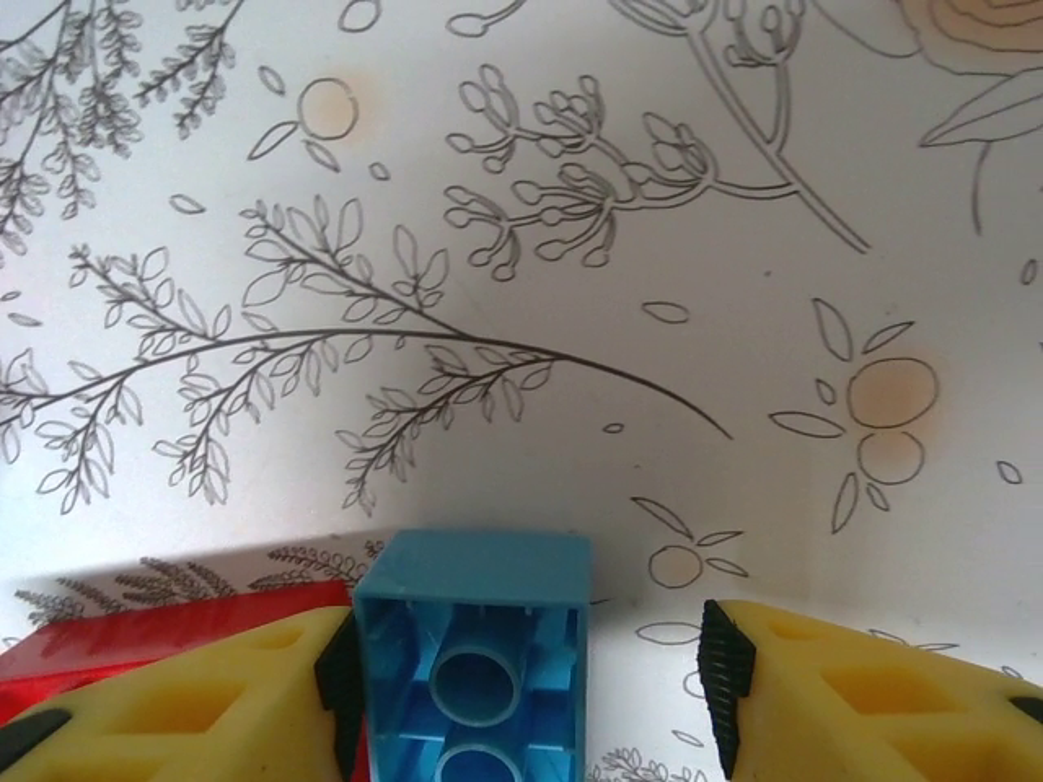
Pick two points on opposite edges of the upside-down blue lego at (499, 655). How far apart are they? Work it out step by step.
Actual size ≈ 3.2 cm
Edges: (360, 655), (587, 655)
Size in the image = 587 - 360 = 227 px
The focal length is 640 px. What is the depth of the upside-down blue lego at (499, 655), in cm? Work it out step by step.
Distance = focal length × actual size / size in the image = 640 × 3.2 / 227 = 9.0 cm
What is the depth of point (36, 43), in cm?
9.7
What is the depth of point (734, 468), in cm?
9.9
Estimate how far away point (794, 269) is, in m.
0.092
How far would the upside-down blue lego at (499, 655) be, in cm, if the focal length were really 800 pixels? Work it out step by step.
Distance = focal length × actual size / size in the image = 800 × 3.2 / 227 = 11.3 cm
